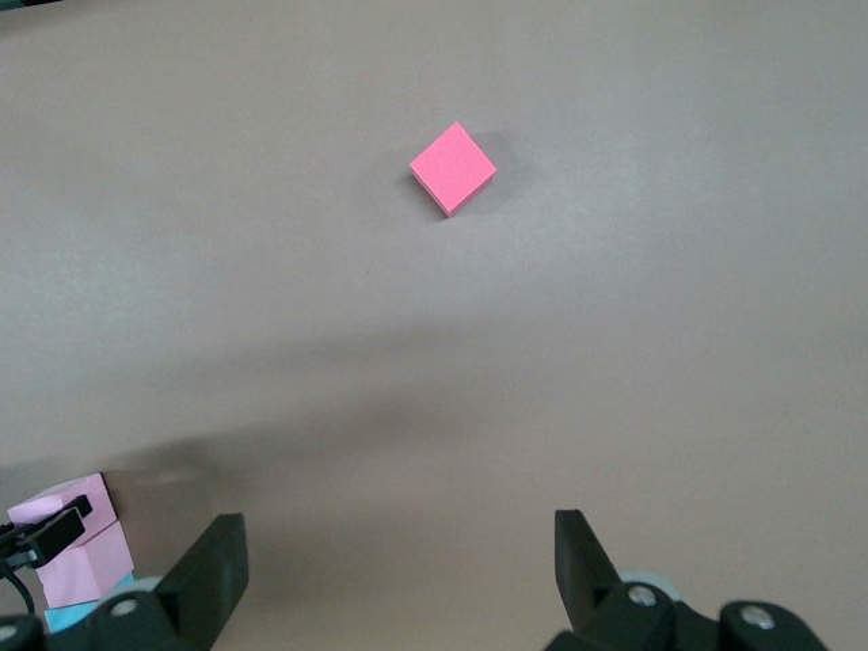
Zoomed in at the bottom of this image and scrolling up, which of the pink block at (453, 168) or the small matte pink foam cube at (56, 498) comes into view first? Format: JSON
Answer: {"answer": "the small matte pink foam cube"}
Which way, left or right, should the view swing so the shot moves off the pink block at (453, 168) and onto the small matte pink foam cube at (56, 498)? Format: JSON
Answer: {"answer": "left"}
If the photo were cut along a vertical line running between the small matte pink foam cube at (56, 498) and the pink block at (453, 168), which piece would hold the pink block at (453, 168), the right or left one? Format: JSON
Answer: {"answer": "right"}
